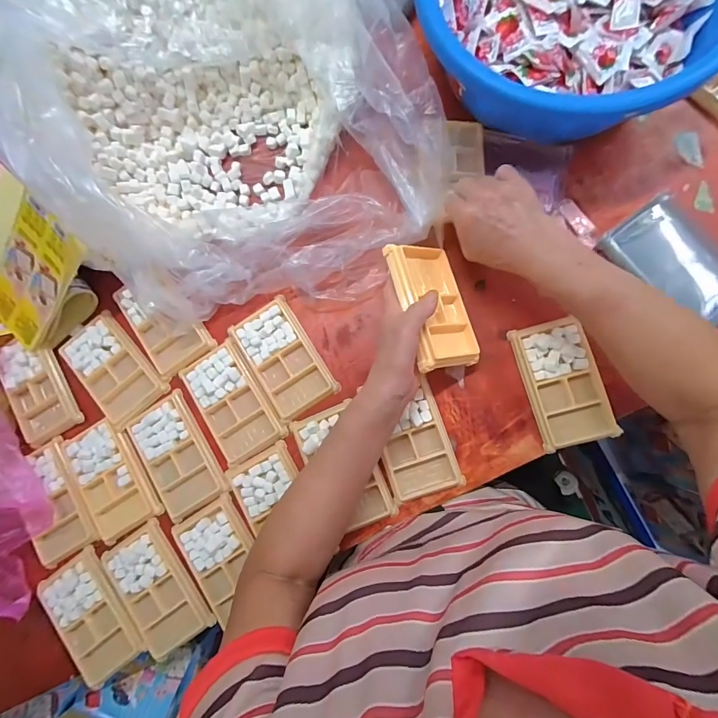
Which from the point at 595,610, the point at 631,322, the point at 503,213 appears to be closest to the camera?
the point at 595,610

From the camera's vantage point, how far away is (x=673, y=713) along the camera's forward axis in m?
0.152

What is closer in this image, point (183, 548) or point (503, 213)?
point (503, 213)

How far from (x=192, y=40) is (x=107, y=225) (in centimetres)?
23.5

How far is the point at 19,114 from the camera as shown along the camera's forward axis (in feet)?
1.259

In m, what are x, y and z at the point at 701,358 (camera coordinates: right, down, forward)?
(0.268, -0.001, 0.300)

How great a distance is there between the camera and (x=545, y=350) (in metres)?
0.422

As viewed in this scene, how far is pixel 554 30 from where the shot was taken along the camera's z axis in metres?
0.402

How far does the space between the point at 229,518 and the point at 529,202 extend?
460mm

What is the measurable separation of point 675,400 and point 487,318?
191 mm

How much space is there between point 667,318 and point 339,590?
33.6 cm

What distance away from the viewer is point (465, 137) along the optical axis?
1.482ft

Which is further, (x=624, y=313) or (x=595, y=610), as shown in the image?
(x=624, y=313)

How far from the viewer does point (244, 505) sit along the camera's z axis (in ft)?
1.446

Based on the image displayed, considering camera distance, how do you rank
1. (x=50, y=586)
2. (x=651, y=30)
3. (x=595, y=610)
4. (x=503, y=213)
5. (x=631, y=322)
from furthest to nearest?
(x=50, y=586) > (x=651, y=30) > (x=503, y=213) > (x=631, y=322) > (x=595, y=610)

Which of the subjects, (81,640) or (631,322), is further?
(81,640)

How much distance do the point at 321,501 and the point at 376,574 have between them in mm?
79

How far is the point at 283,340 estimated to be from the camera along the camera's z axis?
0.454 meters

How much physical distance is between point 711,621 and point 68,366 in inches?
24.73

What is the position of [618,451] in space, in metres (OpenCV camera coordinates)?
(0.539, 0.193, 0.794)

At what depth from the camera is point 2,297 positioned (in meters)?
0.468

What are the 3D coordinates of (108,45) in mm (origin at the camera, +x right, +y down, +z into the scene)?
(-276, -345, 421)

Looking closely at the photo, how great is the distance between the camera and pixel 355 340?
46.2cm
